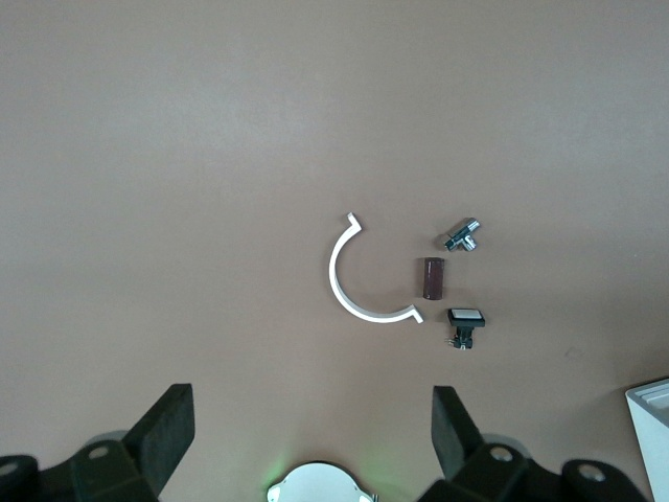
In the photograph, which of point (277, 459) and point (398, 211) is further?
point (277, 459)

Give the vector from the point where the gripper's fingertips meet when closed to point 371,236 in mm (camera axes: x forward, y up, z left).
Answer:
(461, 91, -62)

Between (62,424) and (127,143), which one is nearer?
(127,143)

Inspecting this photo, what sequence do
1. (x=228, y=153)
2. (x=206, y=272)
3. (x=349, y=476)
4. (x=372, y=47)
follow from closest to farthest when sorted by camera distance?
1. (x=372, y=47)
2. (x=228, y=153)
3. (x=206, y=272)
4. (x=349, y=476)

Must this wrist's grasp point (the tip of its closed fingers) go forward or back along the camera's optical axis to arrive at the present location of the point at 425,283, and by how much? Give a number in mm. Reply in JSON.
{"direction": "forward", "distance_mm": 454}

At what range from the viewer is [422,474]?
0.71m

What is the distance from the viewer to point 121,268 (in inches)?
26.15

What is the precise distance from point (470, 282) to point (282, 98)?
0.40 metres

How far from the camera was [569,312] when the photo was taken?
63.1 centimetres

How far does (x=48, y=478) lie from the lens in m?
0.10

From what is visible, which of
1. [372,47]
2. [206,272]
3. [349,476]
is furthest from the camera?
[349,476]

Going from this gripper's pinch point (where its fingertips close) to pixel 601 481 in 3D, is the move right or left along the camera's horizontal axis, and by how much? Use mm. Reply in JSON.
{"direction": "right", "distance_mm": 71}

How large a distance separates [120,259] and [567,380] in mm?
755

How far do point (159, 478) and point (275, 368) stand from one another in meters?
0.58

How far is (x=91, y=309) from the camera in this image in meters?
0.68

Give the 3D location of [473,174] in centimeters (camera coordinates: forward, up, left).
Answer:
(59.6, 12.0, -19.9)

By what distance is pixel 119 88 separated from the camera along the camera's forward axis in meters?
0.60

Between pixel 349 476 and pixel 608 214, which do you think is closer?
pixel 608 214

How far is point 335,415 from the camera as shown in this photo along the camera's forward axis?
69.5 centimetres

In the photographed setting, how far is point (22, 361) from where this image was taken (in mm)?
713

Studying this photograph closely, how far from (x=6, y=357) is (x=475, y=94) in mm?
894

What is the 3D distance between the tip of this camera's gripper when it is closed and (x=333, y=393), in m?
0.55

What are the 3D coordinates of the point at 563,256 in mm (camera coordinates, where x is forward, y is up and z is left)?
(613, -2, -344)

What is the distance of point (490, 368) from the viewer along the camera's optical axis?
65.8 centimetres

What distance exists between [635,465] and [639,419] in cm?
12.5

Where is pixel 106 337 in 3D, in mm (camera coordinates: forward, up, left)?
(693, -141, 399)

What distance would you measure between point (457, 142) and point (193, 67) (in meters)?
0.40
